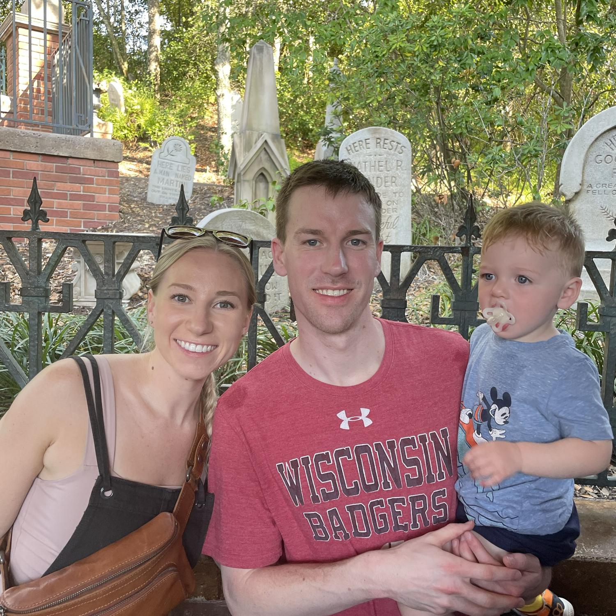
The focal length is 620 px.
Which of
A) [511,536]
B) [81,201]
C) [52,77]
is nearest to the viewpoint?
[511,536]

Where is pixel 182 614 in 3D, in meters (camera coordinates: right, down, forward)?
(-0.47, 1.15, 2.32)

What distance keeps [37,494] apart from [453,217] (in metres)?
9.74

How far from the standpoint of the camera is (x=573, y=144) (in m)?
8.25

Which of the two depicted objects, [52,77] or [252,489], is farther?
[52,77]

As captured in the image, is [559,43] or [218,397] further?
[559,43]

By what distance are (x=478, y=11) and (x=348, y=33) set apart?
213 cm

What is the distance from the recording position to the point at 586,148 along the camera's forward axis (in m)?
8.22

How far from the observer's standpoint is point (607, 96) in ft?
35.2

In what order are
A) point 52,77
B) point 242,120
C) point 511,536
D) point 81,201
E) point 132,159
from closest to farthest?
point 511,536 → point 81,201 → point 52,77 → point 242,120 → point 132,159

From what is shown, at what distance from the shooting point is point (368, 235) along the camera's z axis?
191 centimetres

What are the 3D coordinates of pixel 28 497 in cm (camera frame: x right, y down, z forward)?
(-73, 50, 162)

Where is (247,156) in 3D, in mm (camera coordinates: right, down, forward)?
(-1190, -2974, 12117)

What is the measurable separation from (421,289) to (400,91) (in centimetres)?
404

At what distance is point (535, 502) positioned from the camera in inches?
66.0

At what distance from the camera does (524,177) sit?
9727 millimetres

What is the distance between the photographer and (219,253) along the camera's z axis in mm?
1862

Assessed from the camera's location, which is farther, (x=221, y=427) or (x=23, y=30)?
(x=23, y=30)

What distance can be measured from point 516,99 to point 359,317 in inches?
436

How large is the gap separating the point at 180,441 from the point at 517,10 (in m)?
9.19

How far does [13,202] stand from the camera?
7949 mm

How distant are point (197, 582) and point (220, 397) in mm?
910

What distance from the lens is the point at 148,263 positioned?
9680 millimetres
